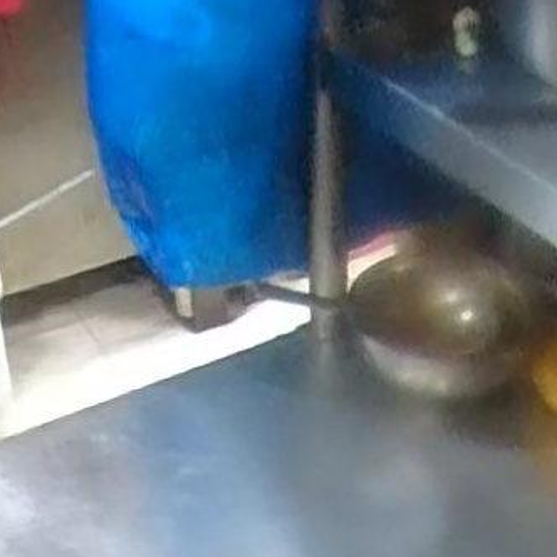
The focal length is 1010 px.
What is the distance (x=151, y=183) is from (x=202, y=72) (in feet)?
0.449

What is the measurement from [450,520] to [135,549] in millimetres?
251

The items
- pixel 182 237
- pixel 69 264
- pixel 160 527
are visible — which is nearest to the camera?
pixel 160 527

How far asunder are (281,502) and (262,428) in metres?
0.090

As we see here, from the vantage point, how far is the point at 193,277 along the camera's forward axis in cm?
89.8

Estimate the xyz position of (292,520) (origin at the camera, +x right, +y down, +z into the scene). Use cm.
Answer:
(1.1, 19.3, 79.6)

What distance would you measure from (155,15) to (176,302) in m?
1.479

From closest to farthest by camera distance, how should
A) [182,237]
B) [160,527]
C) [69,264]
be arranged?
[160,527]
[182,237]
[69,264]

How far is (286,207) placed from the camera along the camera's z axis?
3.081 ft

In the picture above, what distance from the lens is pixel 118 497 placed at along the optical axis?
836mm

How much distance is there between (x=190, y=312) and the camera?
7.135ft

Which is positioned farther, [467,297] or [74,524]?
[467,297]

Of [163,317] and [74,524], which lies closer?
[74,524]

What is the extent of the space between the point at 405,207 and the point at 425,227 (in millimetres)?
27

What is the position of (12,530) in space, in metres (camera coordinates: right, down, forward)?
(-0.211, 0.201, 0.803)

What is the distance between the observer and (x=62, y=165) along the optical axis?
6.398ft

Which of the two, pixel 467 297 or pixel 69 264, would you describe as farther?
pixel 69 264

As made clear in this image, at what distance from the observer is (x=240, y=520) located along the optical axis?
80.4 cm

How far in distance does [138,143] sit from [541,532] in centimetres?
46.0

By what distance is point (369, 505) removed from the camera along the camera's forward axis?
2.639 ft

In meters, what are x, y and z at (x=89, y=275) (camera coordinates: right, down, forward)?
(-0.406, -0.003, 2.214)

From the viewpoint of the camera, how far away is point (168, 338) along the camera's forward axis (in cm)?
215.4

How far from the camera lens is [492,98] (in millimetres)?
735
